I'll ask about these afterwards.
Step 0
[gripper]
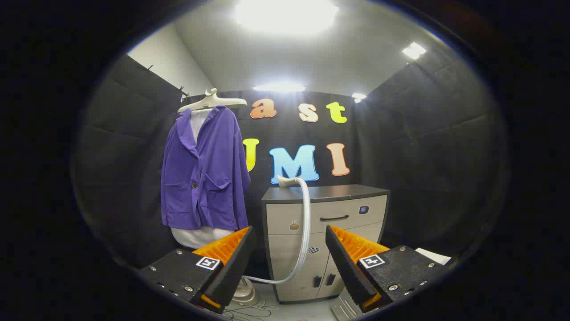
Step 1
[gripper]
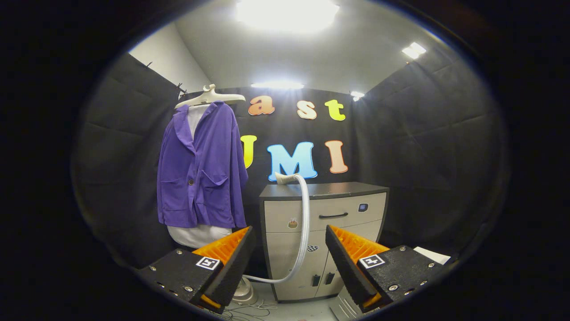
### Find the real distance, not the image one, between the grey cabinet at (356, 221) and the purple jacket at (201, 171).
Around 605 millimetres.

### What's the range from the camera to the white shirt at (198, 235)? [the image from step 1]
Around 420 millimetres.

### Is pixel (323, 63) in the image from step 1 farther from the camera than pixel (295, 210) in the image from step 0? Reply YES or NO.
YES.

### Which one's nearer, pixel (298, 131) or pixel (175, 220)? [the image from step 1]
Pixel (175, 220).

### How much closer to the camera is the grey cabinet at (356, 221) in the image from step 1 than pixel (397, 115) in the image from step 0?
260 millimetres.

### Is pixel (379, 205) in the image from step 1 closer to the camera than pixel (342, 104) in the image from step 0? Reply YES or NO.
YES.

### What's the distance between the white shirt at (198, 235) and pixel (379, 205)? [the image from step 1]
Around 725 millimetres.

